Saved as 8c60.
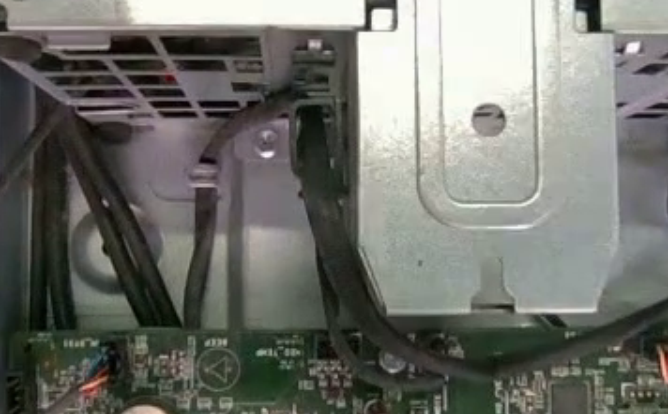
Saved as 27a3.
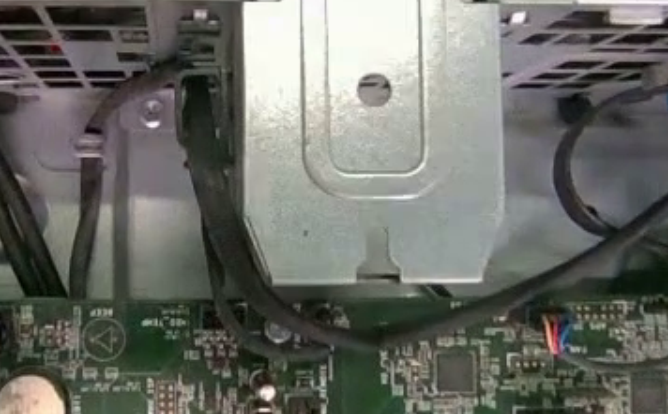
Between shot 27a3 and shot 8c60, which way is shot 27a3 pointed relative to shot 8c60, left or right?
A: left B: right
B: right
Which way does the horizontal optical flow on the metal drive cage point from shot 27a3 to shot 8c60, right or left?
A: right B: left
A: right
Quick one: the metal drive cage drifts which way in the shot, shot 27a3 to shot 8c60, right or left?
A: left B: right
B: right
